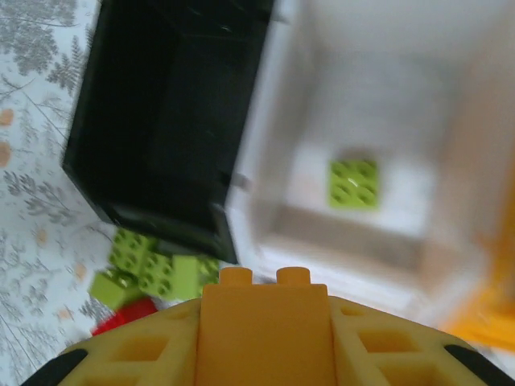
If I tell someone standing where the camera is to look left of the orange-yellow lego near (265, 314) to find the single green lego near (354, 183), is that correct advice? No
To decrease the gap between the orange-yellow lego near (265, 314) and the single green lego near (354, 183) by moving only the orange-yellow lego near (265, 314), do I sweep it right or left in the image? Right
